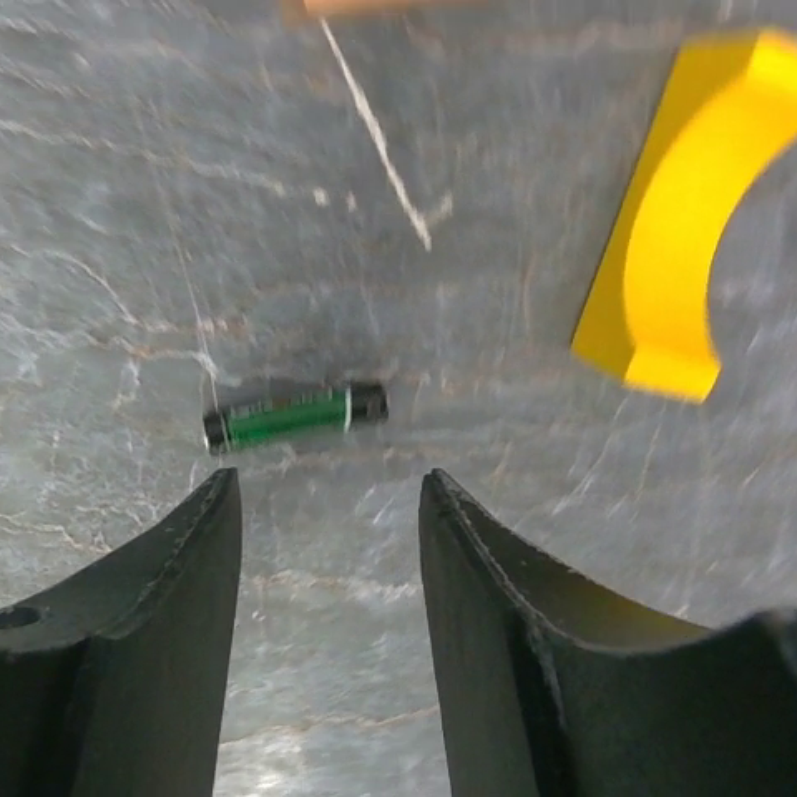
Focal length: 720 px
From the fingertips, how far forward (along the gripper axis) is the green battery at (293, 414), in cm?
Estimated 2.3 centimetres.
